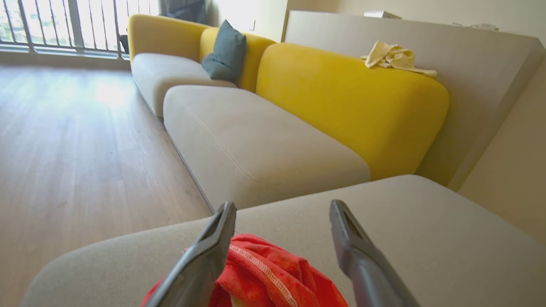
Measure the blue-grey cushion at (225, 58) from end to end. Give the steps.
Actual size ≈ 32.2 cm
Edge pixels: (215, 79), (239, 32)
Apparent size = √((239 − 215)² + (79 − 32)²) = 53 px
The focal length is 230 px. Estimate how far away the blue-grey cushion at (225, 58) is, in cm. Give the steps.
Depth = focal length × actual size ÷ apparent size = 230 × 32.2 ÷ 53 = 139.7 cm
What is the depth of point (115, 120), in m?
1.51
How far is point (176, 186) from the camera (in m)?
1.06
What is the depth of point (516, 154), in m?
0.92
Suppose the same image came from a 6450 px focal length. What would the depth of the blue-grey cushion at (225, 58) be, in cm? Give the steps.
Depth = focal length × actual size ÷ apparent size = 6450 × 32.2 ÷ 53 = 3918.7 cm
